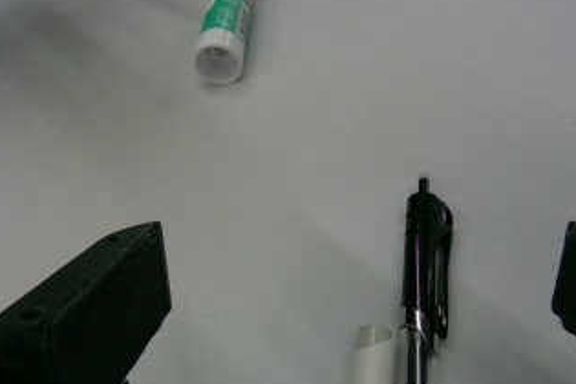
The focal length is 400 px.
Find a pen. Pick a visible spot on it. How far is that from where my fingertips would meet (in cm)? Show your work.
Where the fingertips would meet: pixel (354, 229), depth ≈ 11.2 cm
Pen: pixel (430, 216), depth ≈ 14.0 cm
Ahead = object depth - fingertip depth = 14.0 - 11.2 = 2.8 cm
Right of the fingertips ≈ 2.9 cm
Down from the fingertips ≈ -0.3 cm
Total distance = √(ahead² + right² + down²) = √(2.8² + 2.9² + (-0.3)²) = 4.0 cm
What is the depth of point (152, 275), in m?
0.08
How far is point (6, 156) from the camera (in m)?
0.22
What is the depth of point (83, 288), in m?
0.06
